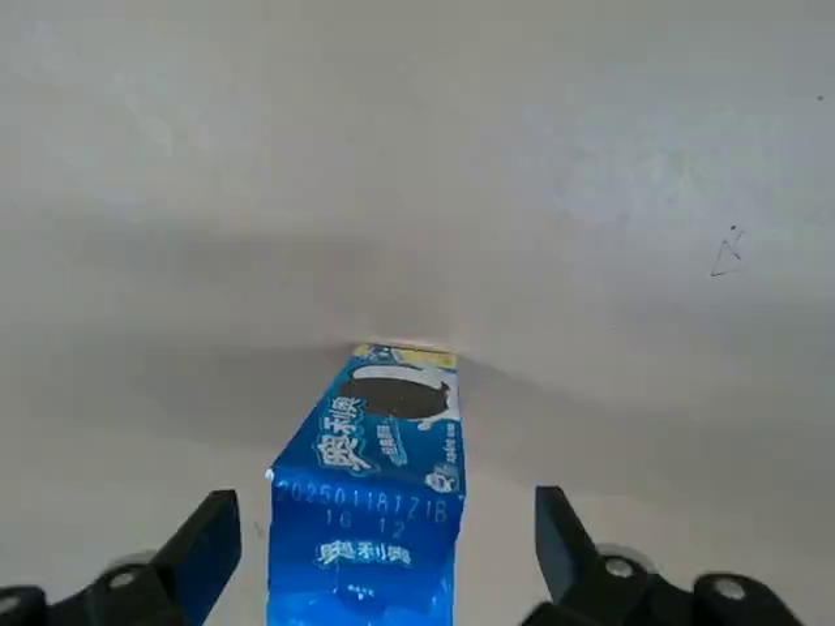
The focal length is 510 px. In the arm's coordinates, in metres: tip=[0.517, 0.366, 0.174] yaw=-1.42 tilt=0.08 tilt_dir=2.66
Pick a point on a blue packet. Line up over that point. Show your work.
Blue packet: at (371, 496)
Spot straight below the gripper: (392, 487)
Offset right in the picture ≈ -0.006 m
Offset up in the picture ≈ 0.000 m
Picture right, in the arm's axes = (cos(yaw), sin(yaw)) = (cos(-1.42), sin(-1.42)) = (0.150, -0.989)
Picture up, in the arm's axes = (-sin(yaw), cos(yaw)) = (0.989, 0.150)
Move = offset right × picture right + offset up × picture up = -0.006 × (0.150, -0.989) + 0.000 × (0.989, 0.150) = (-0.001, 0.006) m
Target = tip + move = (0.517, 0.366) + (-0.001, 0.006) = (0.516, 0.372) m
Length of the move = √((-0.001)² + 0.006²) = 0.006 m
Lined up to begin with (within 0.02 m)? 0.006 < 0.02, so yes
